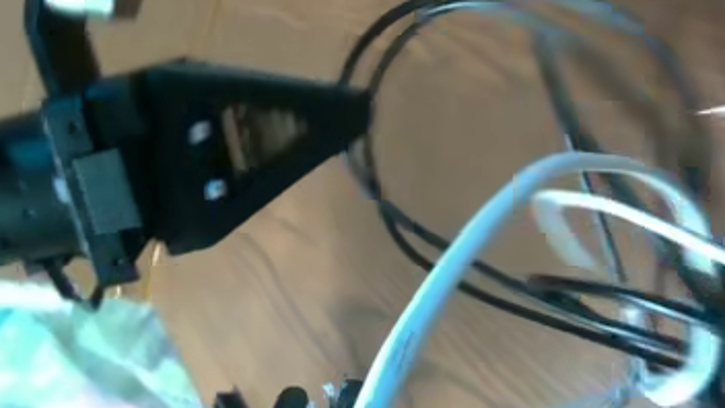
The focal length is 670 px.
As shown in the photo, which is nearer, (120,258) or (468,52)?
(120,258)

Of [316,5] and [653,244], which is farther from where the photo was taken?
[316,5]

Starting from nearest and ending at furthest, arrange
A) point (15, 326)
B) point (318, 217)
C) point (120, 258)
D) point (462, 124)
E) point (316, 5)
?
point (120, 258)
point (462, 124)
point (318, 217)
point (316, 5)
point (15, 326)

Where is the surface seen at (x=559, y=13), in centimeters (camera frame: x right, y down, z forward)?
(11.5, -11.3, 40.5)

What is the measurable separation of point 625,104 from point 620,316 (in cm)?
11.0

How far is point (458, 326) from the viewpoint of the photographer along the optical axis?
0.44m

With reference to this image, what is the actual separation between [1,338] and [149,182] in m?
0.88

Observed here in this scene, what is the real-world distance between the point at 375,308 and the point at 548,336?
16.7 cm

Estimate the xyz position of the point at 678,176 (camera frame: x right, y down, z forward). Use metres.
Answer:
(0.151, -0.013, 0.332)

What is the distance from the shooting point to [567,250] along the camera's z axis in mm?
379

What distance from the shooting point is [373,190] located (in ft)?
1.75

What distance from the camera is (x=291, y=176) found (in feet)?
0.81

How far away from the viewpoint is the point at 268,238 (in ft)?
2.24

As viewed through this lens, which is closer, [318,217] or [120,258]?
[120,258]

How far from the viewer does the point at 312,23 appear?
664mm

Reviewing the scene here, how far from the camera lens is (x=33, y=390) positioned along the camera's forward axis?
988 millimetres

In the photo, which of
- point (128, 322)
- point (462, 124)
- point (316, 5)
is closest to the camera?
point (462, 124)

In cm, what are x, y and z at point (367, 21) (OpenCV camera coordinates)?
(0.4, -15.7, 57.9)

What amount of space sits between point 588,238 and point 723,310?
0.08 metres

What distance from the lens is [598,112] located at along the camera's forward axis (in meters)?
0.37

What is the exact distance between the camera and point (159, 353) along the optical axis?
1.07m

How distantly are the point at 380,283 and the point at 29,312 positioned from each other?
663 millimetres

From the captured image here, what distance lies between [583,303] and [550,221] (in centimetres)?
5.1
